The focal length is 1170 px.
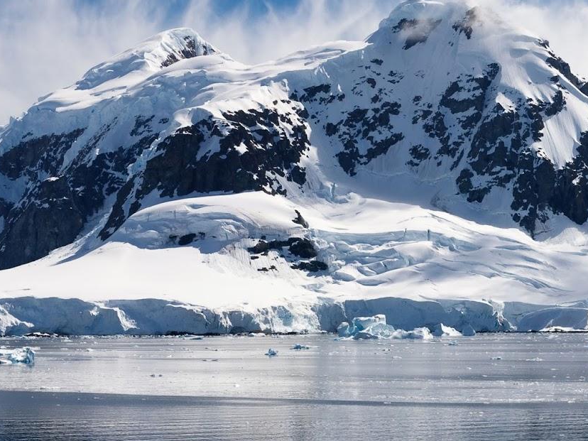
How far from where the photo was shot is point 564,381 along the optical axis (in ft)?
231

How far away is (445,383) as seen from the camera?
69.6 m

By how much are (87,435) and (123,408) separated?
406 inches

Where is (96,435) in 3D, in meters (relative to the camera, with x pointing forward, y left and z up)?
(45.36, 7.40, -8.09)

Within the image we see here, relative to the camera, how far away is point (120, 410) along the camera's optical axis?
180 ft

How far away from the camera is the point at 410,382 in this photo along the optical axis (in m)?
71.2

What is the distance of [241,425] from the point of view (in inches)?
1898

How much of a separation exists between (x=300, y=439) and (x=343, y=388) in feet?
77.1

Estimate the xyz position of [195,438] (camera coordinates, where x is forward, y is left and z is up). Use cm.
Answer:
(4414, 360, -803)

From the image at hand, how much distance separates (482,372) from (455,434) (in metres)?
36.0

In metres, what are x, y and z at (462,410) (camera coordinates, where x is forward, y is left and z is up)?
(53.29, -7.66, -8.62)

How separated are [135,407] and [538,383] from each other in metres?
25.5

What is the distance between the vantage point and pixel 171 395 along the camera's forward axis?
6253cm

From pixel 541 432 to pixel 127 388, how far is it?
29215 millimetres

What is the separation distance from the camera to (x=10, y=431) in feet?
154

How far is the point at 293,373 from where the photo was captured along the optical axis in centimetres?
8060

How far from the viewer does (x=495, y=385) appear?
67.4 meters
